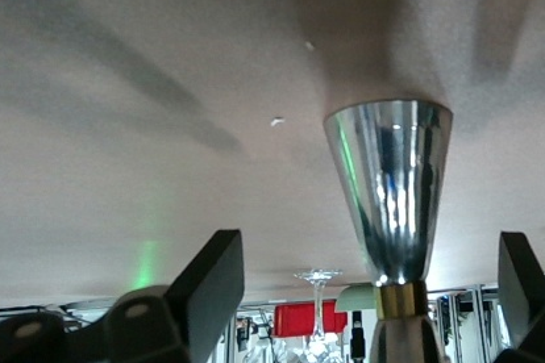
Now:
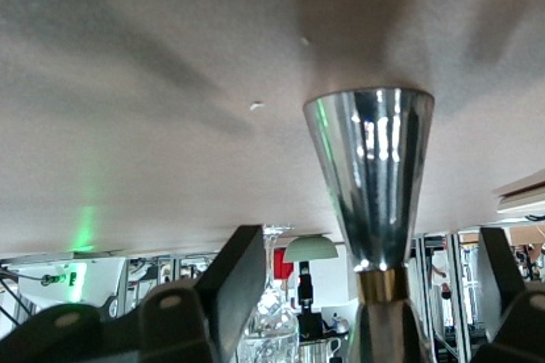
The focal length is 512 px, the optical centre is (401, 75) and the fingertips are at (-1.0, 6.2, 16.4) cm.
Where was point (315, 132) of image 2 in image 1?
[334, 149]
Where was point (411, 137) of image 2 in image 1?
[427, 151]
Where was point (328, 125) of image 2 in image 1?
[346, 139]
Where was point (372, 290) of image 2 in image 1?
[390, 305]
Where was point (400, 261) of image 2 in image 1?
[419, 276]
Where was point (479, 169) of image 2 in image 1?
[520, 200]
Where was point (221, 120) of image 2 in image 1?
[246, 139]
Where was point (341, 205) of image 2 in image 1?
[361, 219]
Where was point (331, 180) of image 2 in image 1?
[349, 196]
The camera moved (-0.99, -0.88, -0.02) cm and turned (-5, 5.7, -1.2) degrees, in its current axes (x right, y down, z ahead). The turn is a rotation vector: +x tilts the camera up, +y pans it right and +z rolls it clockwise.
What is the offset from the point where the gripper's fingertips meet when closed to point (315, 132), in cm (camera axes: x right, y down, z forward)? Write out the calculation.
Same point in image 1: (334, 149)
Lens distortion: small
Corrected for the turn = (334, 149) rotated by (5, -5.7, 1.2) degrees = (281, 103)
Shift in x = 281 − 315 = -34 px
Pixels from centre = 281 − 401 = -120 px
Depth = (focal length × move right − pixels from centre × move ahead) ÷ shift = (512 × (-0.99) − (-120) × (-0.02)) ÷ (-34) = (-506.88 − 2.4) ÷ (-34) = -509.28 ÷ (-34) = 15.0 cm
Right of the camera = (x − centre x) × depth ÷ focal length = (315 − 401) × 15.0 ÷ 512 = -2.5 cm
Down from the camera = (y − centre y) × depth ÷ focal length = (132 − 75) × 15.0 ÷ 512 = 1.7 cm
Offset = (right, down, depth) − fingertips = (-2.5, 1.7, 15.0) − (-1.0, 6.2, 16.4) = (-1.5, -4.5, -1.4) cm
Would the fingertips close on that exact spot? no
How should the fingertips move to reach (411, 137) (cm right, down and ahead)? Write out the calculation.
Same point in image 1: (427, 151)
Lens distortion: small
Corrected for the turn = (427, 151) rotated by (5, -5.7, 1.2) degrees = (375, 106)
Shift in x = 375 − 411 = -36 px
Pixels from centre = 375 − 401 = -26 px
Depth = (focal length × move right − pixels from centre × move ahead) ÷ shift = (512 × (-0.99) − (-26) × (-0.02)) ÷ (-36) = (-506.88 − 0.52) ÷ (-36) = -507.4 ÷ (-36) = 14.1 cm
Right of the camera = (x − centre x) × depth ÷ focal length = (411 − 401) × 14.1 ÷ 512 = 0.3 cm
Down from the camera = (y − centre y) × depth ÷ focal length = (137 − 75) × 14.1 ÷ 512 = 1.7 cm
Offset = (right, down, depth) − fingertips = (0.3, 1.7, 14.1) − (-1.0, 6.2, 16.4) = (1.3, -4.5, -2.3) cm
Would the fingertips close on that exact spot? no
